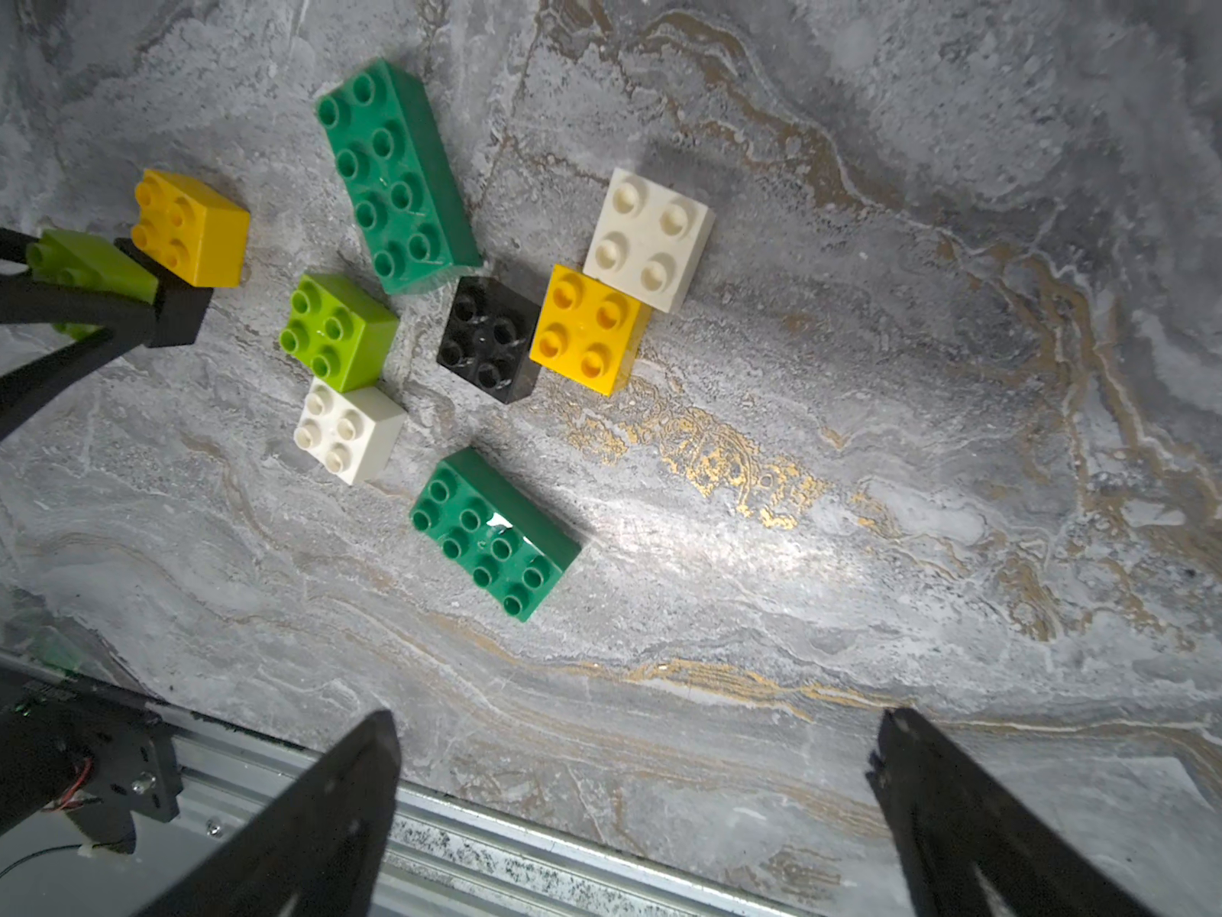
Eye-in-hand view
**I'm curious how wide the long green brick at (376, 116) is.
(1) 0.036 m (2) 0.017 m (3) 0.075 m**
(1) 0.036 m

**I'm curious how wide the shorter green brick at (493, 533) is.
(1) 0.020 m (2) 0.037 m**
(2) 0.037 m

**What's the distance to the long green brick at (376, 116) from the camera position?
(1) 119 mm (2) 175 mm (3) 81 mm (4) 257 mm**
(2) 175 mm

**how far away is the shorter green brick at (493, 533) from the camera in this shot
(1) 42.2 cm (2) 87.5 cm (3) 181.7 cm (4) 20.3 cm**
(4) 20.3 cm

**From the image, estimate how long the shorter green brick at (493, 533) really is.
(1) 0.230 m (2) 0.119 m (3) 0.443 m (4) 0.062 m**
(4) 0.062 m

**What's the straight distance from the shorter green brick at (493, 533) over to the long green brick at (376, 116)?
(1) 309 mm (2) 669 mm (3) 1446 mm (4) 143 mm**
(4) 143 mm

